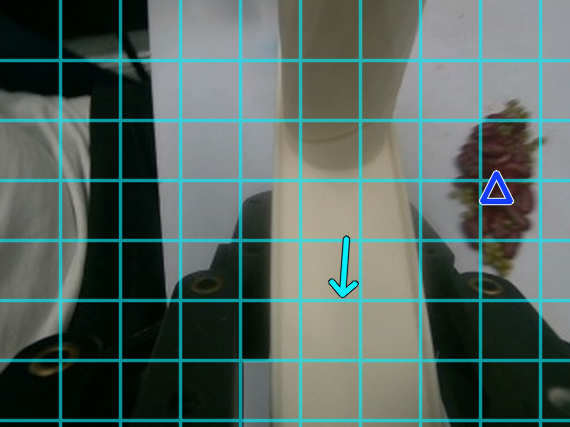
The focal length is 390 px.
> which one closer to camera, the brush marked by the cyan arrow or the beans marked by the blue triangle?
brush
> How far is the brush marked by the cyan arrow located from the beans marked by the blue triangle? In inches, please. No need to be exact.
6
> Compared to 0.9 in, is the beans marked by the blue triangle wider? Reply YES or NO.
YES
